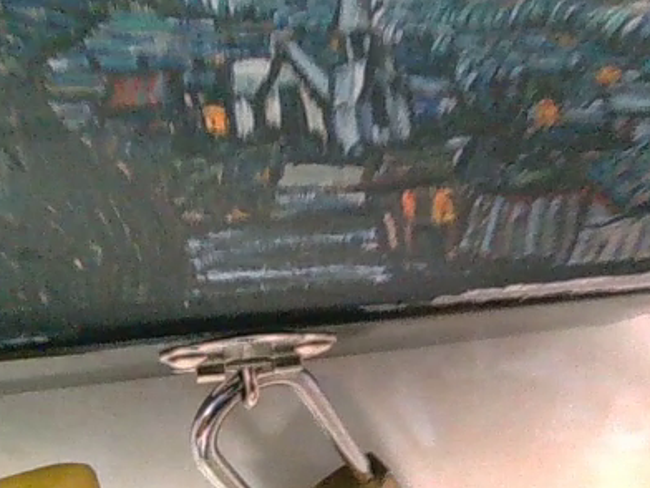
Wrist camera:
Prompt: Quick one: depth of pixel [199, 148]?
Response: Looks like 8.3 centimetres.

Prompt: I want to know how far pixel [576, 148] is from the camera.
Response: Maybe 9.3 centimetres.

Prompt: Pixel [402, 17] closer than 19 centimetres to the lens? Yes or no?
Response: yes

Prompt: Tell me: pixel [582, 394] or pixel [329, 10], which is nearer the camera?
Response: Should be pixel [329, 10].

